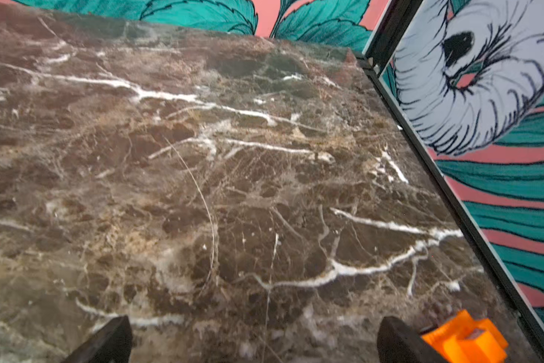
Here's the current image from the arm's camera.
Before approaching the marble, how far must I move horizontally and vertically to be lined up? Give it in mm.

left: 54 / up: 4

The marble: still ahead of the fingertips after they advance 200 millimetres in the direction they face?

nope

